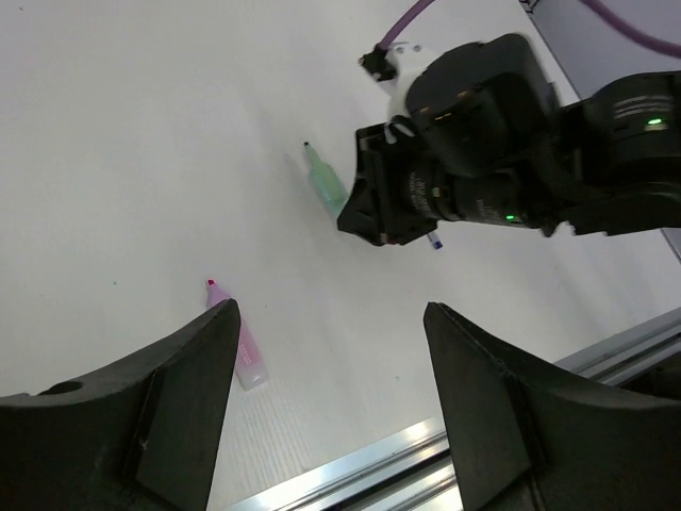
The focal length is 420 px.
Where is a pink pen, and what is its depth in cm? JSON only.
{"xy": [251, 372], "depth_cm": 35.5}
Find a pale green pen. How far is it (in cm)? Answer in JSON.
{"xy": [322, 178], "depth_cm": 46.4}
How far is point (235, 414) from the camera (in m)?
0.34
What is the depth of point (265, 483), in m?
0.33
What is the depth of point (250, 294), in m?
0.39
